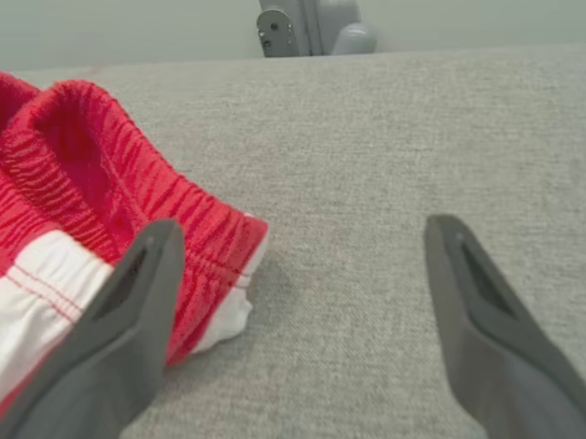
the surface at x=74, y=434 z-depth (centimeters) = 7.0
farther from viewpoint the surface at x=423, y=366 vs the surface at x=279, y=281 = surface at x=279, y=281
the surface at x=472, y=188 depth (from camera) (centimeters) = 20.1
